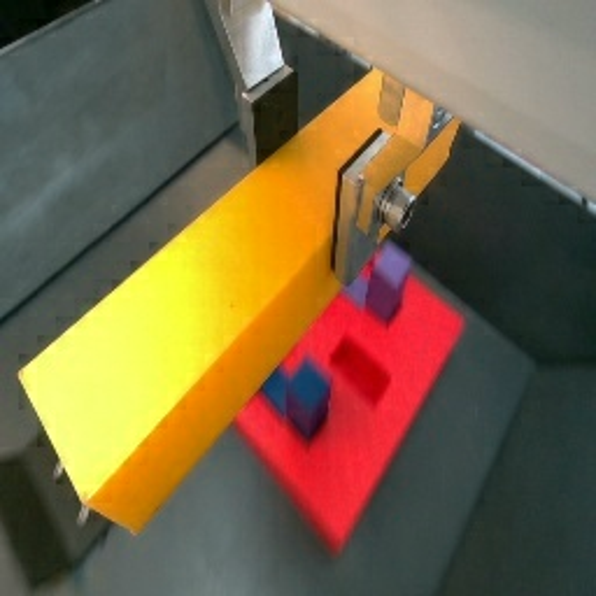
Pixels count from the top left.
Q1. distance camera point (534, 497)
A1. 338 millimetres

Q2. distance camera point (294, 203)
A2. 147 millimetres

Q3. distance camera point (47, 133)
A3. 486 millimetres

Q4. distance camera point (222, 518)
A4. 375 millimetres

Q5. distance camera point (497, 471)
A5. 387 millimetres

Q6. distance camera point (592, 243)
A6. 348 millimetres

